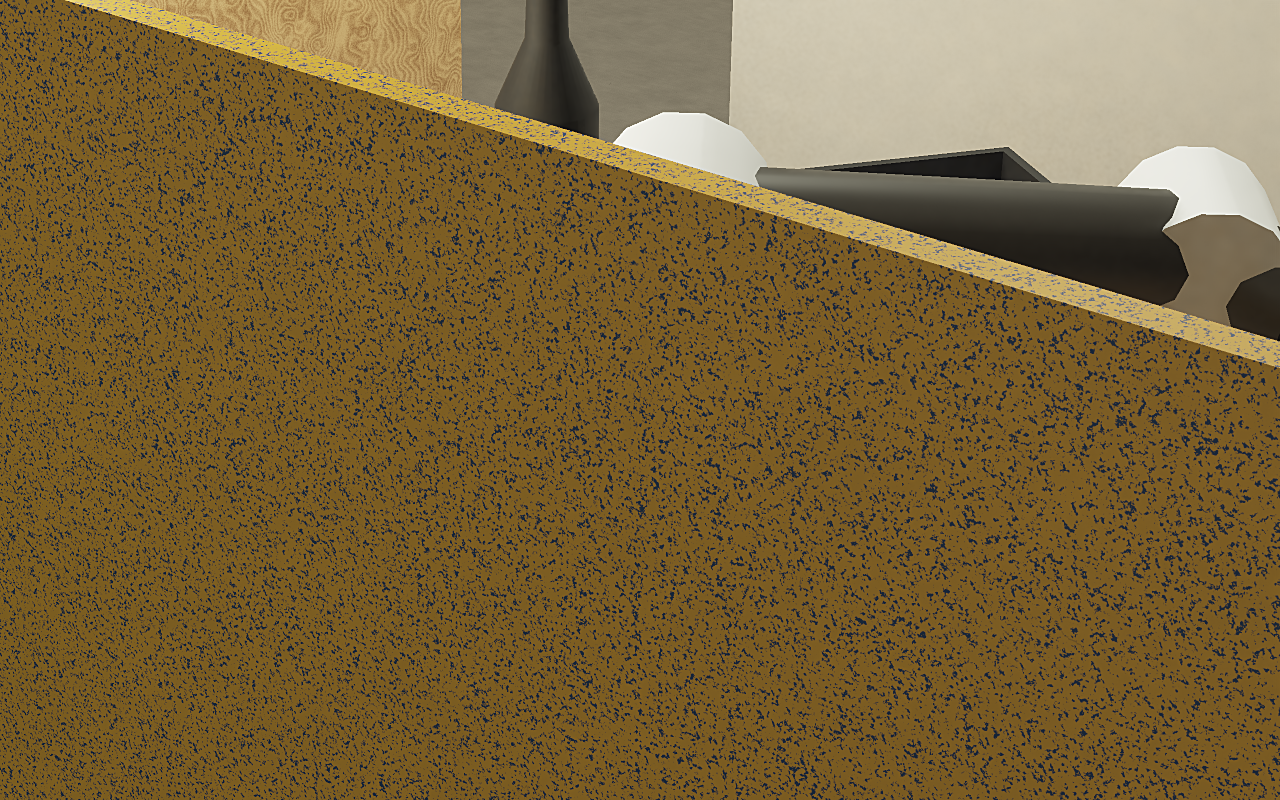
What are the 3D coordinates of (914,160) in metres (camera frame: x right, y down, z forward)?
(0.195, -0.170, 1.889)

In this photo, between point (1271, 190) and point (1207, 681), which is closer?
point (1207, 681)

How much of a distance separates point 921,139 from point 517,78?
49.3 cm

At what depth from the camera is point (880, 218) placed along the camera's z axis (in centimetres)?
132.9

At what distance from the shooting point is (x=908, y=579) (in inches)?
42.03

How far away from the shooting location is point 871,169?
1880mm

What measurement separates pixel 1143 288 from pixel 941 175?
0.487 metres

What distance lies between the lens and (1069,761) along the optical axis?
3.441ft

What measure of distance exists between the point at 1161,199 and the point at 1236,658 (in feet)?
1.659

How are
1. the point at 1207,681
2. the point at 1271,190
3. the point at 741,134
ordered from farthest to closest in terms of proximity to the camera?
the point at 1271,190 → the point at 741,134 → the point at 1207,681

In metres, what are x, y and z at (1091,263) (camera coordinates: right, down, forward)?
(0.237, -0.072, 1.400)

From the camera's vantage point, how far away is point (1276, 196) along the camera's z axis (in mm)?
2082

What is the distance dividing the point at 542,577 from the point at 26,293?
346mm

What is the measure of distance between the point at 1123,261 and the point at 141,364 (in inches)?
20.25

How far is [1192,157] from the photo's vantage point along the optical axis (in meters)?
1.494

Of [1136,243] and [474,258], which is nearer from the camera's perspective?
[474,258]

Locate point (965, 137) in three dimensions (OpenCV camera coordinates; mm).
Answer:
(274, -221, 2243)

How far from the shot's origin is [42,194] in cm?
133.2

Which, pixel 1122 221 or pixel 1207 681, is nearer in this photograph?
pixel 1207 681

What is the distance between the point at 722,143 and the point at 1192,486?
406mm

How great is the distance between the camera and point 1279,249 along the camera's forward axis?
142.7cm

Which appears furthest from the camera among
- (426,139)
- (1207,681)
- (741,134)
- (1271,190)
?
(1271,190)

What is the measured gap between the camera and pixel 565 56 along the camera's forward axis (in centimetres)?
190.0
